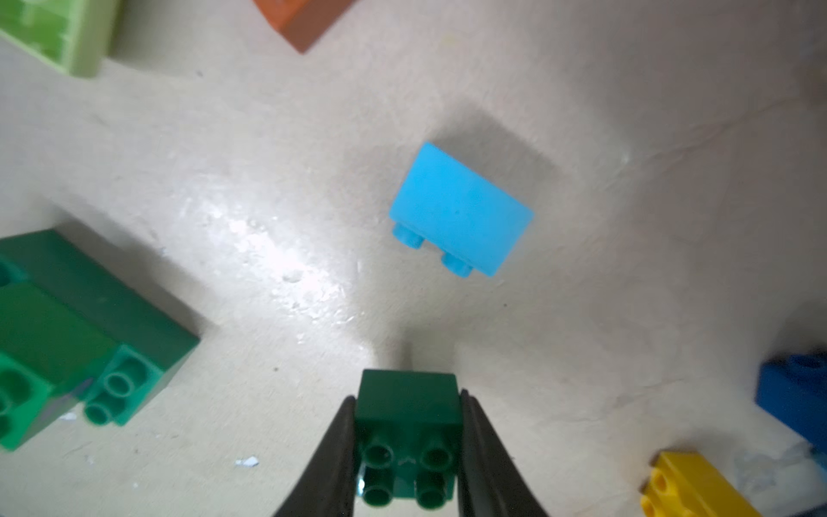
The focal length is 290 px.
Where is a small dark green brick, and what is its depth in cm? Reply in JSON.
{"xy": [408, 429], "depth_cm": 8.4}
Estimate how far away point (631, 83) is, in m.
0.093
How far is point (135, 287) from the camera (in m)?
0.111
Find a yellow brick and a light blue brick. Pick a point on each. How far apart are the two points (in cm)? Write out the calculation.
Yellow brick: pixel (698, 485), depth ~ 11.9 cm
Light blue brick: pixel (461, 208), depth ~ 7.2 cm
Gap across the image ~ 14.5 cm
Depth gap = 11.9 - 7.2 = 4.7 cm
Straight-line distance = sqrt(gap across the image**2 + depth gap**2) = sqrt(14.5**2 + 4.7**2) = 15.2 cm
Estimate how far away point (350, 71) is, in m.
0.091
